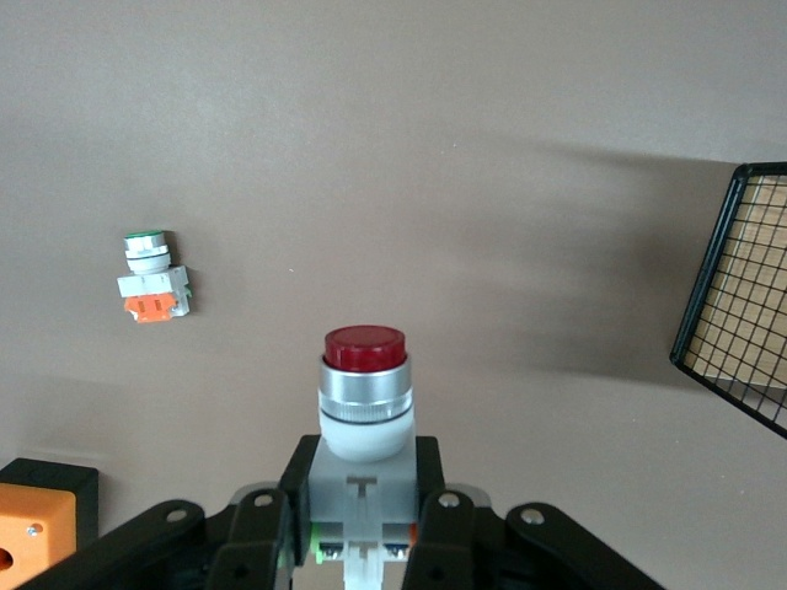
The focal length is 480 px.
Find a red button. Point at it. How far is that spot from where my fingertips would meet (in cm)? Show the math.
Where the fingertips would meet: pixel (367, 480), depth ≈ 16.4 cm
Red button: pixel (357, 349), depth ≈ 13.0 cm
Forward = object depth − fingertip depth = 13.0 − 16.4 = -3.4 cm
Right of the fingertips ≈ -0.1 cm
Down from the fingertips ≈ -4.9 cm
Distance = √(forward² + right² + down²) = √((-3.4)² + (-0.1)² + (-4.9)²) = 6.0 cm
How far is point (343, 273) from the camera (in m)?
0.36
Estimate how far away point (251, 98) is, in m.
0.33
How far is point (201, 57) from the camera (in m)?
0.32
